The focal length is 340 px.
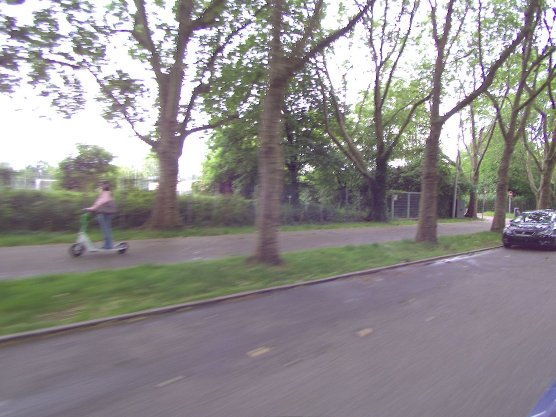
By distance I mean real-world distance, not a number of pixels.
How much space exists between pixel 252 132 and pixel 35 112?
13.3 meters

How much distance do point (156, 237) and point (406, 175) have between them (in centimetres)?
2295

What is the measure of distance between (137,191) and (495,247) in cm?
1385

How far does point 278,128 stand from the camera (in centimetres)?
773

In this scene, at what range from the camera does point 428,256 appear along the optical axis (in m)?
9.91

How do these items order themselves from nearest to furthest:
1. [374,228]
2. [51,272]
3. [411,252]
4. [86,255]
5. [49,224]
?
[51,272] < [86,255] < [411,252] < [49,224] < [374,228]

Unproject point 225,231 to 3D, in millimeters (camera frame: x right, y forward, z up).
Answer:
(-2077, 13882, -902)

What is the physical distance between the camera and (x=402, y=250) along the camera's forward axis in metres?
10.7

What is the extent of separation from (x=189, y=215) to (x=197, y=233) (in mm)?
3654

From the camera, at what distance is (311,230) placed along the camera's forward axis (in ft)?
51.2

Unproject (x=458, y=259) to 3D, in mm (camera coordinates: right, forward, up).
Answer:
(5151, 9647, -1408)

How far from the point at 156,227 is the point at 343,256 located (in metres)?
7.58

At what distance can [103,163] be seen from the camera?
22370 millimetres

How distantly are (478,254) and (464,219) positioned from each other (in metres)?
17.9

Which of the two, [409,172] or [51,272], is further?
[409,172]

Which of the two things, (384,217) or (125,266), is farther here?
(384,217)

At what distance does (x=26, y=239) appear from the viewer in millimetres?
10212

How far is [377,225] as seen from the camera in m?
19.5

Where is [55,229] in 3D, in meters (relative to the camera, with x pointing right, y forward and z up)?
(-8.19, 13.11, -0.73)

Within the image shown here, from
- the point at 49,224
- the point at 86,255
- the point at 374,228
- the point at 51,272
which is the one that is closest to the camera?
the point at 51,272

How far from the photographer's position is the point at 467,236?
15.4 m

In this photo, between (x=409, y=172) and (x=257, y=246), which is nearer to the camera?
(x=257, y=246)

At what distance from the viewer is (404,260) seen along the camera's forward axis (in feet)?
30.2
